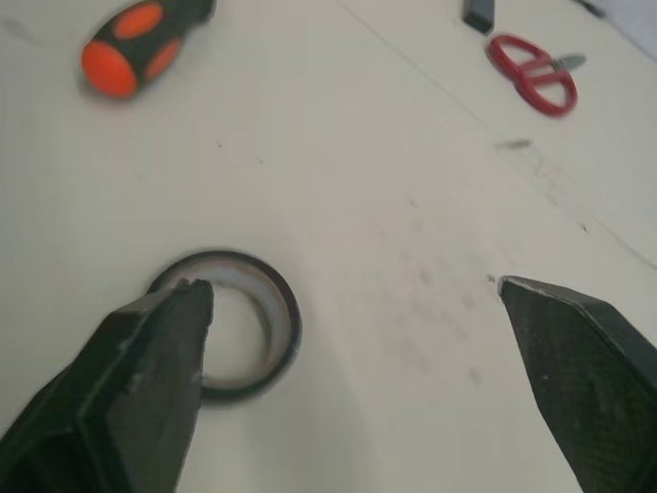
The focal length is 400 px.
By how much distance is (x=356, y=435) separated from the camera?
6.00 inches

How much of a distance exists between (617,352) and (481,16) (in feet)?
1.263

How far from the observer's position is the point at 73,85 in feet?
0.609

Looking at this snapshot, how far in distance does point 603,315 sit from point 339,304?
0.118m

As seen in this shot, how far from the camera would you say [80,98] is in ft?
0.604

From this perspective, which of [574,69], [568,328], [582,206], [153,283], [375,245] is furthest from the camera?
[574,69]

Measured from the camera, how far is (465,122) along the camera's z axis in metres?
0.289

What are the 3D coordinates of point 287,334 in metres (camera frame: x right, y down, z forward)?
(-0.016, 0.035, 0.160)

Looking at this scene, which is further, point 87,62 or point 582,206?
point 582,206

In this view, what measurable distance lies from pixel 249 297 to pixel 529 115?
28.5 cm

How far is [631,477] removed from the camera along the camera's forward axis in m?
0.060

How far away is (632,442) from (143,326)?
78 mm

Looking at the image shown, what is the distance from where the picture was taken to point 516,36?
373mm

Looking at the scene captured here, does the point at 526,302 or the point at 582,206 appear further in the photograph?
the point at 582,206

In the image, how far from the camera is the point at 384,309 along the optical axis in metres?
0.187

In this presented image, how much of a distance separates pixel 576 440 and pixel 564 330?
0.062ft

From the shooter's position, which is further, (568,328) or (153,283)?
(153,283)

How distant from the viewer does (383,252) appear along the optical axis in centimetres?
20.2

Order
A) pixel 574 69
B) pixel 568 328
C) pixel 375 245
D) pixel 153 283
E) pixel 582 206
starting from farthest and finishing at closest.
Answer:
pixel 574 69
pixel 582 206
pixel 375 245
pixel 153 283
pixel 568 328

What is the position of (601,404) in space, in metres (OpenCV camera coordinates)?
(0.044, 0.026, 0.064)

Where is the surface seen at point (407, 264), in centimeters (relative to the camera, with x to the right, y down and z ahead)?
(4.0, 1.0, 20.4)

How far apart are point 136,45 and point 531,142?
10.77 inches

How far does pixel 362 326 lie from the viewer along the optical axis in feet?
0.585
